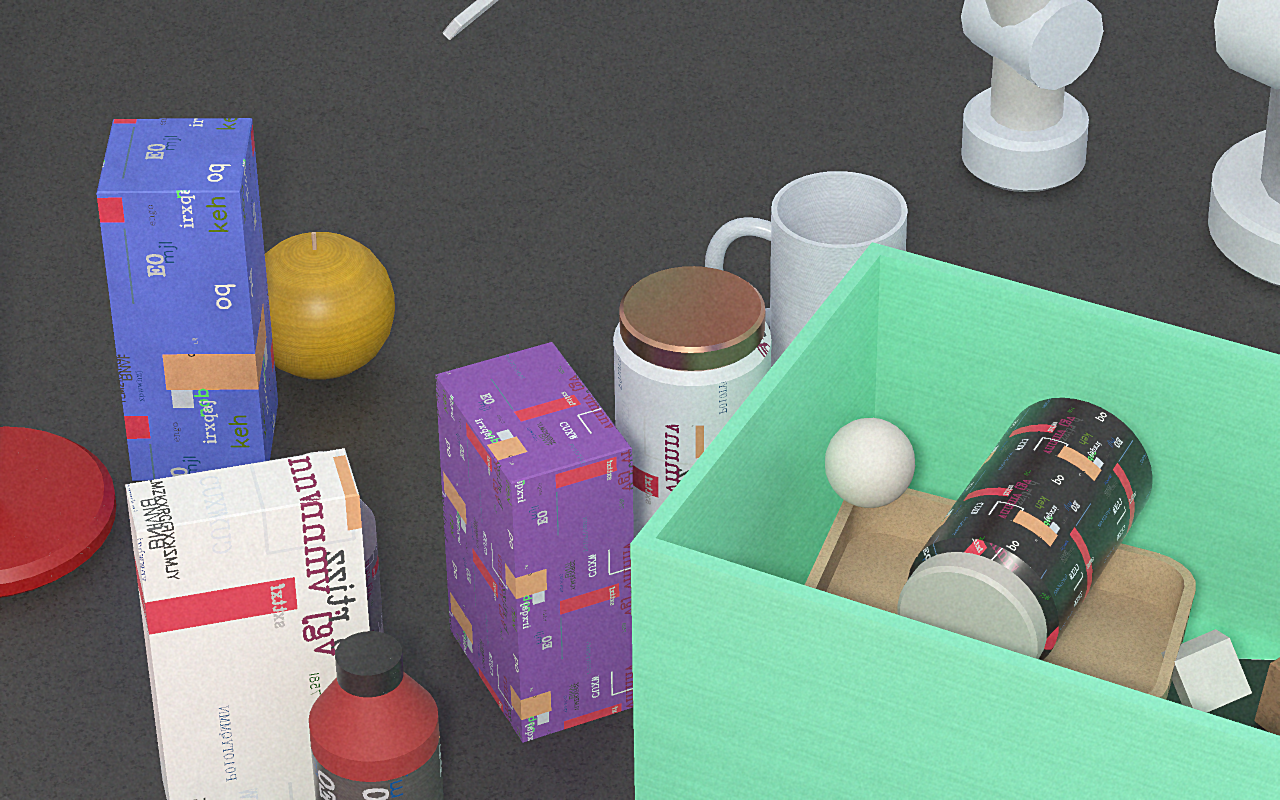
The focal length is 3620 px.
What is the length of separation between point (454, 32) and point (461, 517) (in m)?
0.245

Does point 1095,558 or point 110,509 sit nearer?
point 1095,558

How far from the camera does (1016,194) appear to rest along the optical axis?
2.119m

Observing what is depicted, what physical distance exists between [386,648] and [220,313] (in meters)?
0.297

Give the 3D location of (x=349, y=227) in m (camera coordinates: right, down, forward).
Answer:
(-0.169, -0.100, 2.100)

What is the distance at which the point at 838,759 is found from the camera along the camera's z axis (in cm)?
161.7

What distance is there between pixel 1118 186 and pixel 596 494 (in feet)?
1.853

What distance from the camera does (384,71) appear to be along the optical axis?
2235 millimetres

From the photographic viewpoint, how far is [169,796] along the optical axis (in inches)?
66.56

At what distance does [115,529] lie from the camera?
188.3cm

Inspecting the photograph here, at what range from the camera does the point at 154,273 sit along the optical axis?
72.14 inches

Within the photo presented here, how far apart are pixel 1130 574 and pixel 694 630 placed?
0.235 meters

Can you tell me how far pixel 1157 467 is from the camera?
5.806 ft

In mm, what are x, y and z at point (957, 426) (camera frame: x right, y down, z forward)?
(159, 13, 1815)

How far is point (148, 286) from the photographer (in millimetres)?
1837

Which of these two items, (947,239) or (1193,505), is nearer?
(1193,505)
